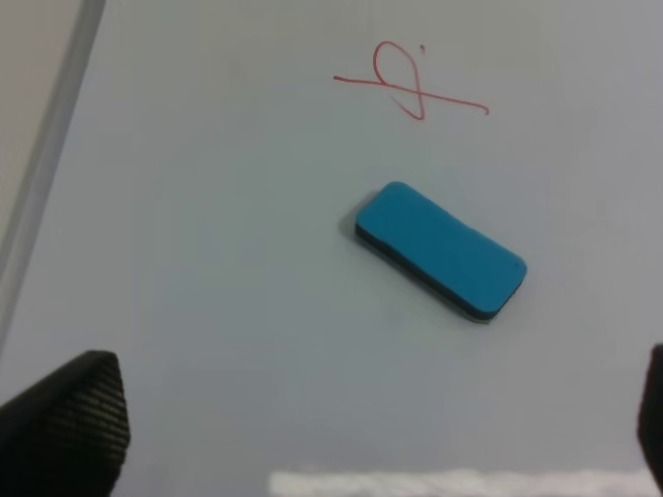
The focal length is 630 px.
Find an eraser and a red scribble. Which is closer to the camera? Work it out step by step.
Eraser: at (440, 250), depth ≈ 40.0 cm
Red scribble: at (407, 89), depth ≈ 47.4 cm
Compare the depths: 40.0 < 47.4
Answer: eraser
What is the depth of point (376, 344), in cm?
39.2
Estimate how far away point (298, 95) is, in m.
0.47
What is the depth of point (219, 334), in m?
0.39
